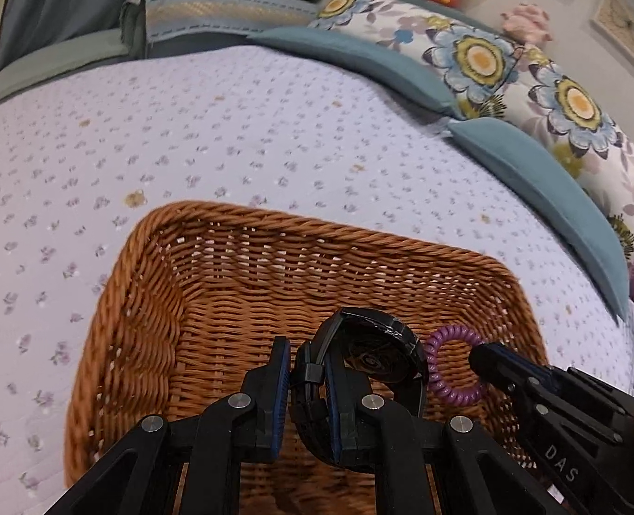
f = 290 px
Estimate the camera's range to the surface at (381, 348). 0.119 m, roughly.
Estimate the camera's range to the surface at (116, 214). 0.206 m, roughly.
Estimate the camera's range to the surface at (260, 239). 0.175 m, roughly.
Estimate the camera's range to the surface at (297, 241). 0.179 m, roughly.
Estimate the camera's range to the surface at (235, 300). 0.188 m, roughly.
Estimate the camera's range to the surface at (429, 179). 0.432 m, roughly.
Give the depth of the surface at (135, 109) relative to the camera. Around 0.329 m.
